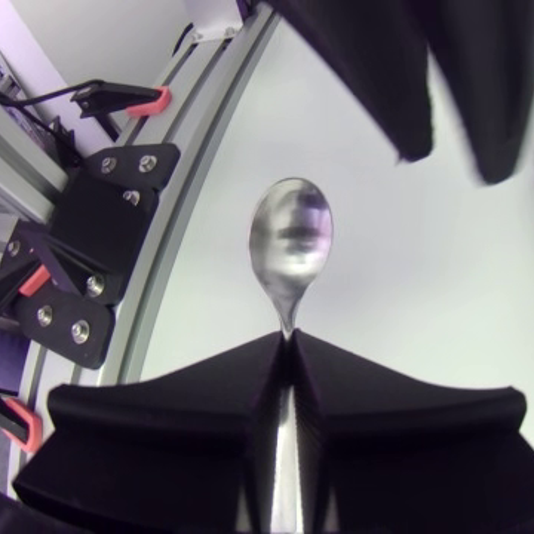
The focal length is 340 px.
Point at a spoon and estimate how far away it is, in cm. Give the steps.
Position in the image: (291, 232)
Edges: (270, 299), (309, 181)
Apparent size = √((309 - 270)² + (299 - 181)²) = 124 px
Actual size ≈ 4.0 cm
Depth = focal length · actual size / apparent size = 340 · 4.0 / 124 = 11.0 cm
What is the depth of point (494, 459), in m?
0.033
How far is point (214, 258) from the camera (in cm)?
22.6
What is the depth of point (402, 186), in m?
0.226
